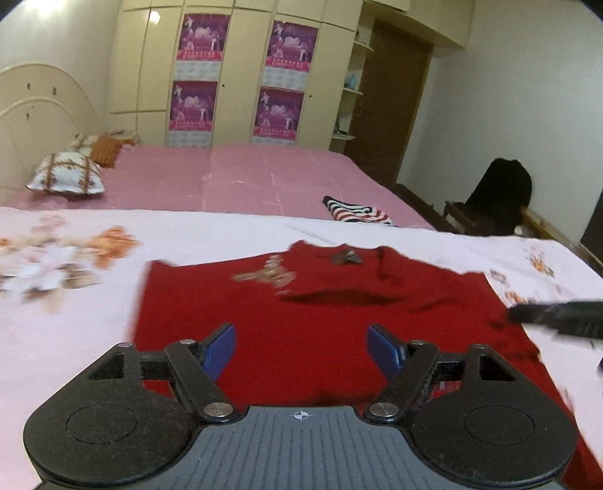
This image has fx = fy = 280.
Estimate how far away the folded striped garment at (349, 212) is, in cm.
106.7
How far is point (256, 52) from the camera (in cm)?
183.2
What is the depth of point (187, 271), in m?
0.261
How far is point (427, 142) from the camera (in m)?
2.940
